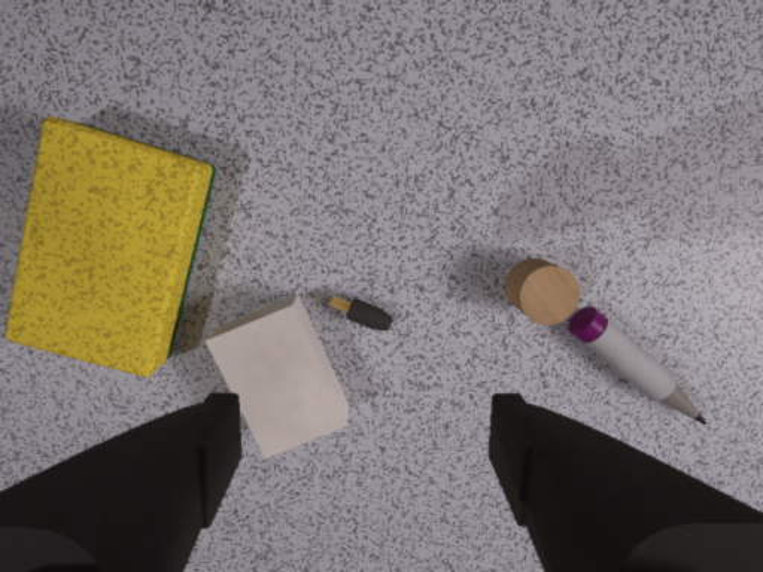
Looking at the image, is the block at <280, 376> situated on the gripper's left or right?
left
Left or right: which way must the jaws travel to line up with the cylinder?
right
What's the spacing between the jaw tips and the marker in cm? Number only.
19.1
